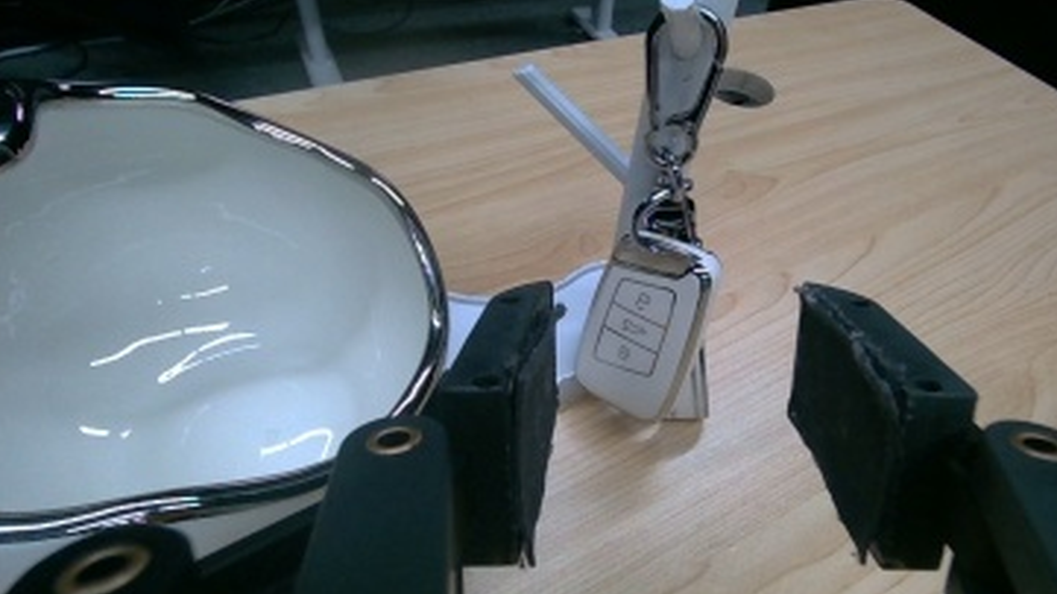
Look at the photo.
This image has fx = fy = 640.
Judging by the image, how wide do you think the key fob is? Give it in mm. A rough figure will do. 38 millimeters
